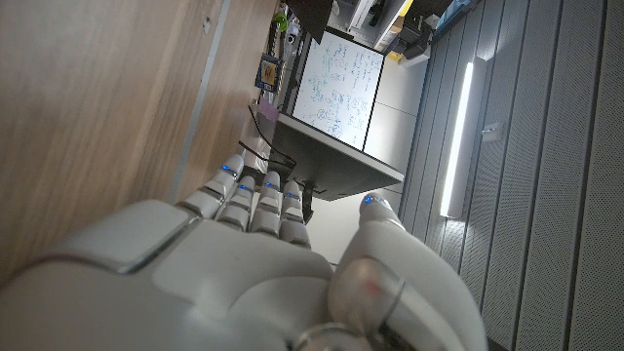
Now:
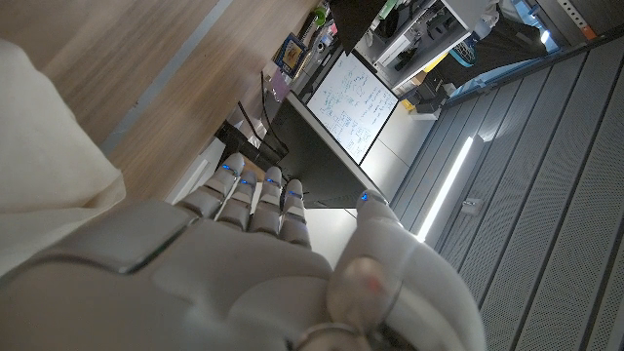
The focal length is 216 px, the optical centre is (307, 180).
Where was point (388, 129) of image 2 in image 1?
[383, 88]
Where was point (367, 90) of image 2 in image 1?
[349, 59]
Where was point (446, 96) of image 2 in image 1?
[431, 30]
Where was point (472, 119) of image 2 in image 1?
[466, 42]
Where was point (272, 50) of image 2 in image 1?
[252, 80]
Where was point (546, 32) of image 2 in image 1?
out of view
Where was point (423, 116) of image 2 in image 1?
[414, 60]
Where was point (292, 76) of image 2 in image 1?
[275, 91]
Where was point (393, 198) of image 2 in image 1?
[410, 153]
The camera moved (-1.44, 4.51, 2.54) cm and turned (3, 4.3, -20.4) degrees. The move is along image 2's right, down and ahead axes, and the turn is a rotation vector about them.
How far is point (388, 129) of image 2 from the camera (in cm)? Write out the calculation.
Same point in image 1: (383, 88)
Lens distortion: small, but non-square pixels can throw off triangulation
Estimated depth ≈ 265.5 cm
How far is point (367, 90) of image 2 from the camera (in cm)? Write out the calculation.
Same point in image 1: (349, 59)
Lens distortion: small, but non-square pixels can throw off triangulation
Estimated depth ≈ 232.5 cm
